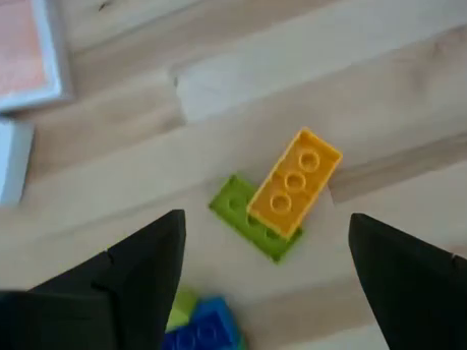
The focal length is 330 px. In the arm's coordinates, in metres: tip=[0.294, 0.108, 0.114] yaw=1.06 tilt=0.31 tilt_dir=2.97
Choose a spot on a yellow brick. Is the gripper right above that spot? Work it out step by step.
Yellow brick: pixel (295, 182)
Where the gripper would land: (270, 186)
Offset right in the picture ~ 0.016 m
Offset up in the picture ~ 0.003 m
Picture right, in the arm's axes = (cos(yaw), sin(yaw)) = (cos(1.06), sin(1.06)) = (0.489, 0.872)
Picture up, in the arm's axes = (-sin(yaw), cos(yaw)) = (-0.872, 0.489)
Move = offset right * picture right + offset up * picture up = 0.016 * (0.489, 0.872) + 0.003 * (-0.872, 0.489) = (0.005, 0.015) m
Target = tip + move = (0.294, 0.108) + (0.005, 0.015) = (0.299, 0.123) m
Distance to move = sqrt(0.005**2 + 0.015**2) = 0.016 m
Lined up (within 0.02 m)? 0.016 < 0.02, so yes
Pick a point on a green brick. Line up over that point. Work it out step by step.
Green brick: pixel (247, 217)
Where the gripper would land: (270, 186)
Offset right in the picture ~ -0.015 m
Offset up in the picture ~ -0.023 m
Picture right, in the arm's axes = (cos(yaw), sin(yaw)) = (cos(1.06), sin(1.06)) = (0.489, 0.872)
Picture up, in the arm's axes = (-sin(yaw), cos(yaw)) = (-0.872, 0.489)
Move = offset right * picture right + offset up * picture up = -0.015 * (0.489, 0.872) + (-0.023) * (-0.872, 0.489) = (0.013, -0.024) m
Target = tip + move = (0.294, 0.108) + (0.013, -0.024) = (0.307, 0.084) m
Distance to move = sqrt(0.013**2 + (-0.024)**2) = 0.027 m
Lined up already (within 0.02 m)? 0.027 >= 0.02, so no
